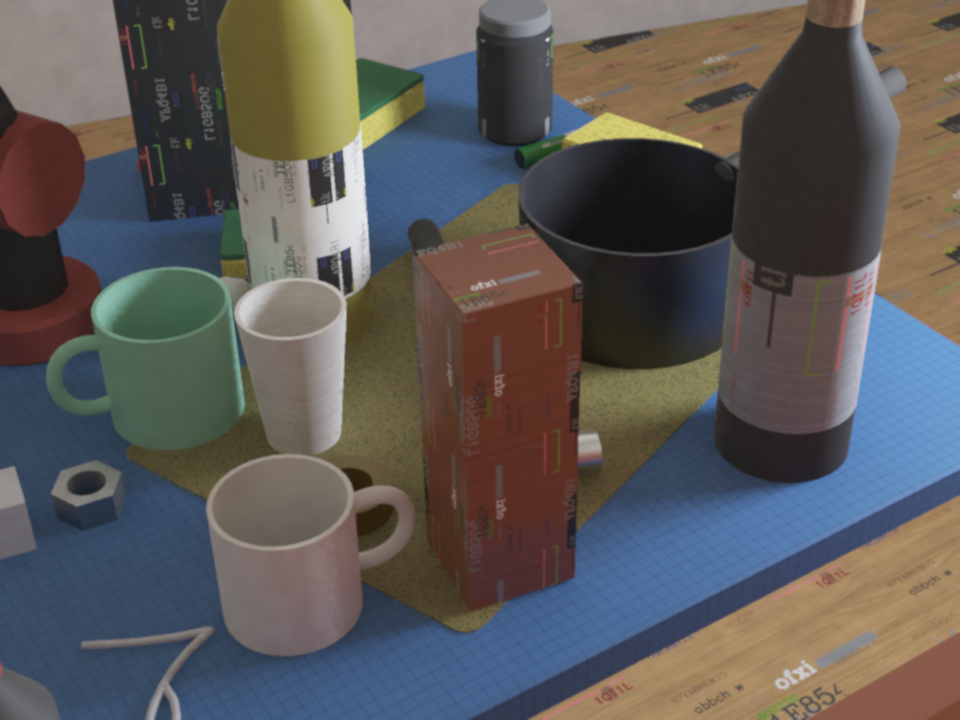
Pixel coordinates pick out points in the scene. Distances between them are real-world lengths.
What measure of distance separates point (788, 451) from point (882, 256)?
2.07 meters

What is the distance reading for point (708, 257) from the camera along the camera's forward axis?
3.343 ft

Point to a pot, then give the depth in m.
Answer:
(643, 217), 1.176 m

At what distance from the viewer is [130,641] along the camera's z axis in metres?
0.85

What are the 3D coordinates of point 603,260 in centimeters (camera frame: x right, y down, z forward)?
(8.3, -6.7, 101.4)

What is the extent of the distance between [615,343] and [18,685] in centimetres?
51.1

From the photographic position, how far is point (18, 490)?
912 millimetres

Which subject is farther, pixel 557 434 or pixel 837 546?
pixel 837 546

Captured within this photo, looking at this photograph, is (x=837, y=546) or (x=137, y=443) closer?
(x=837, y=546)

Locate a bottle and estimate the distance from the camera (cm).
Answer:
(805,252), 86.4 cm

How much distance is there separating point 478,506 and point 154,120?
0.52 m

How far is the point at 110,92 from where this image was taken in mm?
3423

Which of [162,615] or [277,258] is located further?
[277,258]

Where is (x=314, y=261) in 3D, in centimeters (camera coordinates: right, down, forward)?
(-11.4, -6.8, 104.1)

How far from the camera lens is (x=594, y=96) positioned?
3.51m

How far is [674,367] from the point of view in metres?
1.06

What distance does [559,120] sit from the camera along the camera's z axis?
4.527 feet

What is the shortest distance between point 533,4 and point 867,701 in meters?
0.93

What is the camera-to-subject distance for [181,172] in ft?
4.01
